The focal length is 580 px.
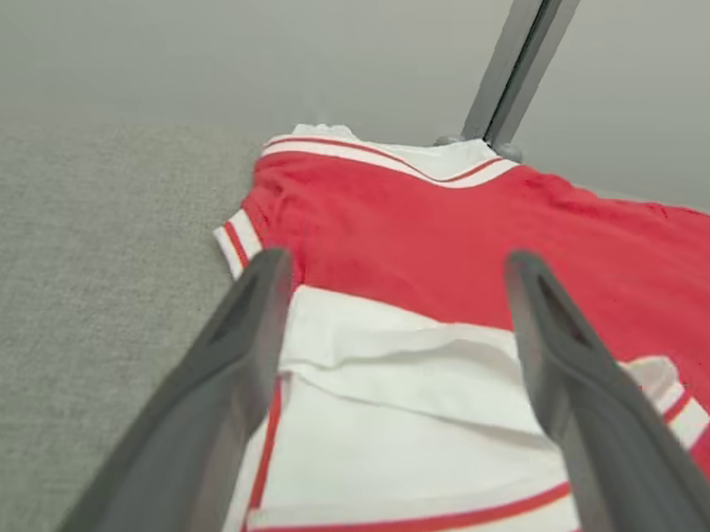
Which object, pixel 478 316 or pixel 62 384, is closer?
pixel 62 384

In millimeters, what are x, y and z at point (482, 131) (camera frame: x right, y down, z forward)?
(145, -153, 634)

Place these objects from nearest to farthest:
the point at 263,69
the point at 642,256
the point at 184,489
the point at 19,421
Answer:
the point at 184,489, the point at 19,421, the point at 642,256, the point at 263,69

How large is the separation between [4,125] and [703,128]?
0.691m

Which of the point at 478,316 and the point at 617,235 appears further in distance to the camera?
the point at 617,235

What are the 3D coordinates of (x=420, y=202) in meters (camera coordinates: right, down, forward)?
(0.033, -0.032, 0.287)

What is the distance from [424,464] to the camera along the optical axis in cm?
17.4

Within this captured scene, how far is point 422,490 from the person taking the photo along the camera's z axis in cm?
16.7

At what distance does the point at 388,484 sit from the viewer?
0.168 meters

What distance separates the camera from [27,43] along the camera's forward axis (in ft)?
1.843

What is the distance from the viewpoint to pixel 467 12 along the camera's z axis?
1.787 feet

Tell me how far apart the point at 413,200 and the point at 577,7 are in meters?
0.400

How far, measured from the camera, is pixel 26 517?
0.150 metres

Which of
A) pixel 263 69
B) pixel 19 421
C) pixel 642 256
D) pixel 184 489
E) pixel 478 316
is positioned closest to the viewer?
pixel 184 489

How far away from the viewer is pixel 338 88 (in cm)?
59.9

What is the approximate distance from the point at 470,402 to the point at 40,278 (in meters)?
0.151

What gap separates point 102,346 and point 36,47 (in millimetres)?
497

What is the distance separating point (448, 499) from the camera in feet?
0.540

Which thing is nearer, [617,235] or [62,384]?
[62,384]

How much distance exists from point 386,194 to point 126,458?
0.743 ft

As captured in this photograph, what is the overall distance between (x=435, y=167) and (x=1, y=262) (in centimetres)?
21.0

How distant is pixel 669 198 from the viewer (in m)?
0.708

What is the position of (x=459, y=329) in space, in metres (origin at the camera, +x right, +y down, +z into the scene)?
(0.037, 0.022, 0.202)
